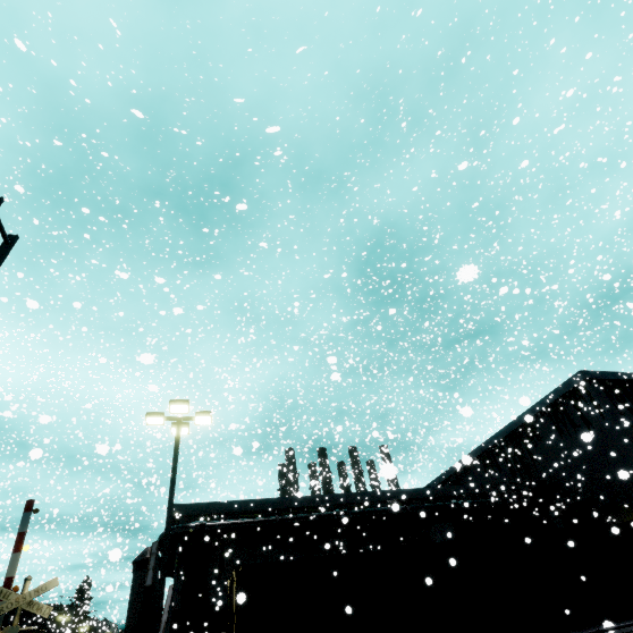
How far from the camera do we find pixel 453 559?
9.27 meters

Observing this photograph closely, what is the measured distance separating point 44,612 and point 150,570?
47.9ft

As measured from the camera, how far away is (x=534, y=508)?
30.4m

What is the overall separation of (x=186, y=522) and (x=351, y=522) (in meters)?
11.4

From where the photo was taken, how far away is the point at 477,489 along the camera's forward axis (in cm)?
2902

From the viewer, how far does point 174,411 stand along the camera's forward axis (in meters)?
13.4

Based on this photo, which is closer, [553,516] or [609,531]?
[609,531]

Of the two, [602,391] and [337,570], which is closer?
[337,570]

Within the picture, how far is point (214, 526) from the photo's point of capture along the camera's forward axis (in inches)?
903

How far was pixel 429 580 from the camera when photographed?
27.7 ft

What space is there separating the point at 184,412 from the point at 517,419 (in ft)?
104

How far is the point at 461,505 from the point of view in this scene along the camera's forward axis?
2833cm

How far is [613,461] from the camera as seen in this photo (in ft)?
88.2

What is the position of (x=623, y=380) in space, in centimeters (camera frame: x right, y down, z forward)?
(2476, 526, 2961)

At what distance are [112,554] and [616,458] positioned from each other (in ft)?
111

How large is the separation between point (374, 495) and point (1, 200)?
28543 mm

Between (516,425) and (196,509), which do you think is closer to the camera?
(196,509)

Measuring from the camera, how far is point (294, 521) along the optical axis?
24.4 metres

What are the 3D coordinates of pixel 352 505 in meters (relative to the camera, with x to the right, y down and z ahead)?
(2.71, 14.62, 27.47)

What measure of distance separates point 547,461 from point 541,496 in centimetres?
303

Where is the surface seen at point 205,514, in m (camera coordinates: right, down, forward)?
(-7.56, 13.51, 24.04)

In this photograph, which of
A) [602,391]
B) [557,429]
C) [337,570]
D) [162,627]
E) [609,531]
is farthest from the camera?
[557,429]

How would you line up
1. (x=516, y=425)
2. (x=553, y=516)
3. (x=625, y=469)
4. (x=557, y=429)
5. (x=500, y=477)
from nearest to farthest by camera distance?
(x=553, y=516) → (x=625, y=469) → (x=557, y=429) → (x=516, y=425) → (x=500, y=477)
